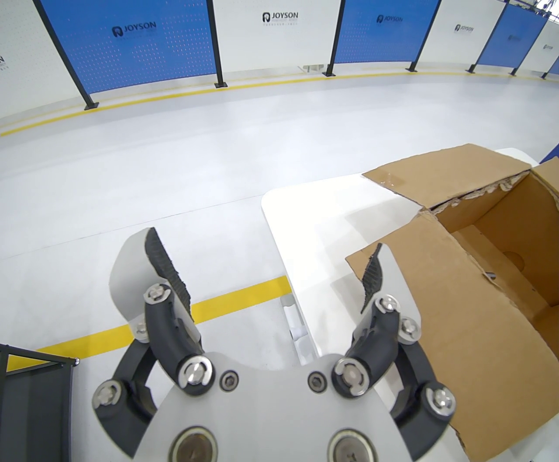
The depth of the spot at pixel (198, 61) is 2.14 m.
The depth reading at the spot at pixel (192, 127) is 1.85 m.
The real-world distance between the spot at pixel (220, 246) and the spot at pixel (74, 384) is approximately 0.86 m.
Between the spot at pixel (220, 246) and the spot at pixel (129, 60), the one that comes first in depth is the spot at pixel (220, 246).
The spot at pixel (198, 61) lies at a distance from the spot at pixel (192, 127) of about 0.94 m.
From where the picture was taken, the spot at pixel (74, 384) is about 0.78 m away.
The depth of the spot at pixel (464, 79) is 3.06 m.
